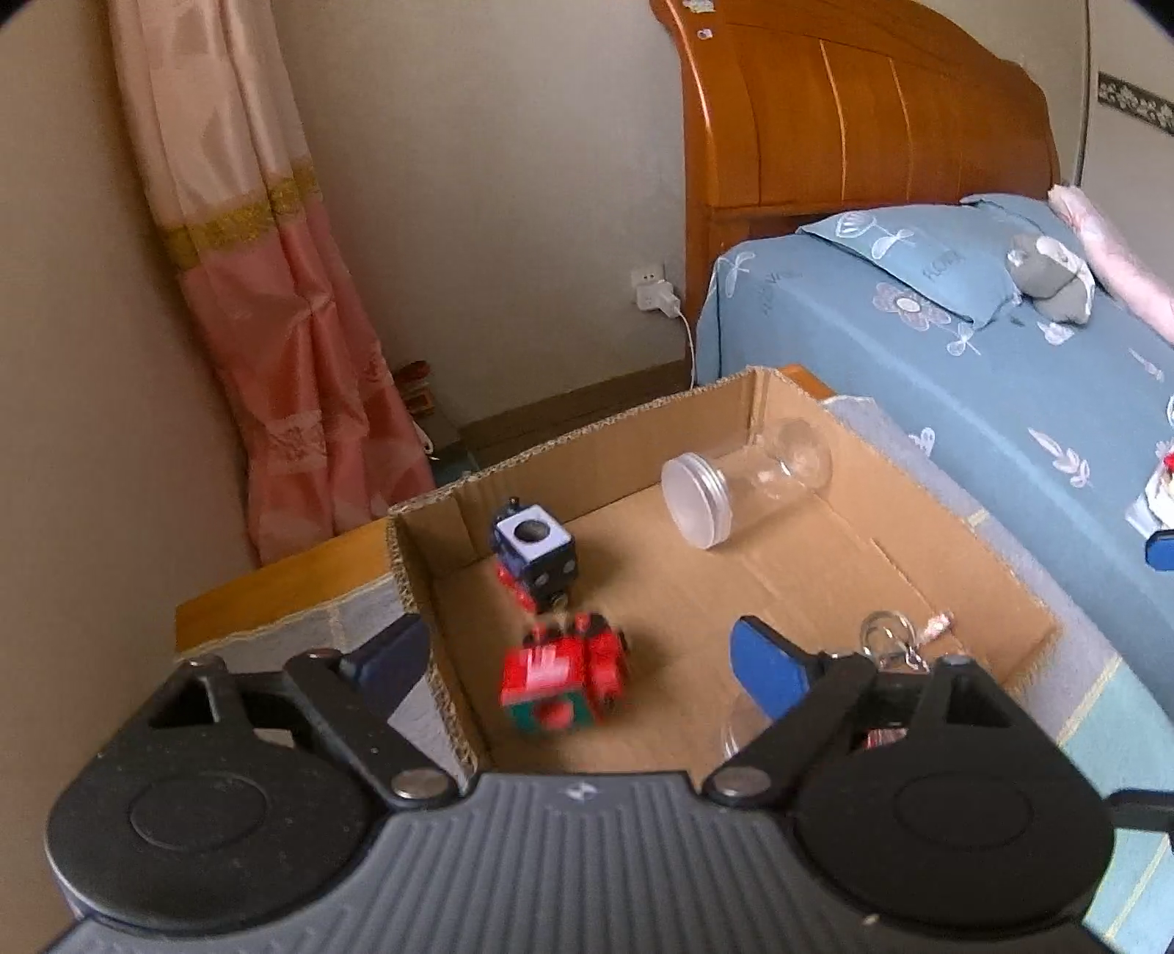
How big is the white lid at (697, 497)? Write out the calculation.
True size ≈ 5.2 cm
Opposite edges: (681, 456), (716, 543)
Size in pixels = √((716 - 681)² + (543 - 456)²) = 94 px
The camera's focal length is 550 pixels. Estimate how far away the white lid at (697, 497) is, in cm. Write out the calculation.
Distance = focal length · true size / size in pixels = 550 · 5.2 / 94 = 30.4 cm
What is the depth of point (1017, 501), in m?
0.516
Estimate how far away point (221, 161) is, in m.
0.436
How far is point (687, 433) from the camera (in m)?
0.337
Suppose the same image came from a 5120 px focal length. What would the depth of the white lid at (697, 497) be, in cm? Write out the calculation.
Distance = focal length · true size / size in pixels = 5120 · 5.2 / 94 = 283.2 cm
